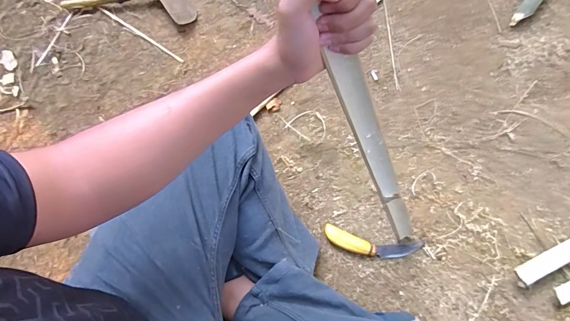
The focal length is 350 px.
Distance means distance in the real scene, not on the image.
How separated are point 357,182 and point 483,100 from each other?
39.2cm

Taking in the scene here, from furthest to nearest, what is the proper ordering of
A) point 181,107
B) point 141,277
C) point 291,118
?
point 291,118, point 141,277, point 181,107

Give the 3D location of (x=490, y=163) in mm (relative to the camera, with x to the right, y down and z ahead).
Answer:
(468, 9, 825)

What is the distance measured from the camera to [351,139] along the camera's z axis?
851 mm

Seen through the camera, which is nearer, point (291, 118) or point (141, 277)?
point (141, 277)

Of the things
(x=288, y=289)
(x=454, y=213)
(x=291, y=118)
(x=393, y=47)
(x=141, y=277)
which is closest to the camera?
(x=141, y=277)

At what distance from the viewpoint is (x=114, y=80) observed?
0.938 meters

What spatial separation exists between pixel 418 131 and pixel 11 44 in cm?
114.9

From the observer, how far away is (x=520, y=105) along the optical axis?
898 millimetres

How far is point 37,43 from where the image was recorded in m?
0.980

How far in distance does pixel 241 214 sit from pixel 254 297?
0.149 metres

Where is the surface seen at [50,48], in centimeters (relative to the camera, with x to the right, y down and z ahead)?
(-65.9, -31.1, 95.6)

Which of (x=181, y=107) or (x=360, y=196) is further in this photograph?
(x=360, y=196)

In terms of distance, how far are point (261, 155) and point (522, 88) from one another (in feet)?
2.427

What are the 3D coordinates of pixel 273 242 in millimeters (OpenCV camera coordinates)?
(-21, 145, 602)

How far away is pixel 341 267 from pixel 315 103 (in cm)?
41.3

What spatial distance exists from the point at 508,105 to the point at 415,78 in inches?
8.94

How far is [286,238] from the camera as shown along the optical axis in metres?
0.627

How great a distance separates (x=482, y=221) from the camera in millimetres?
767

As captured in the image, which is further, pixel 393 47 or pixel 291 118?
pixel 393 47

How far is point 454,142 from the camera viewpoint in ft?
2.817

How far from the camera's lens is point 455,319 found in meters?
0.698

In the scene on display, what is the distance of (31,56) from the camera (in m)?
0.951
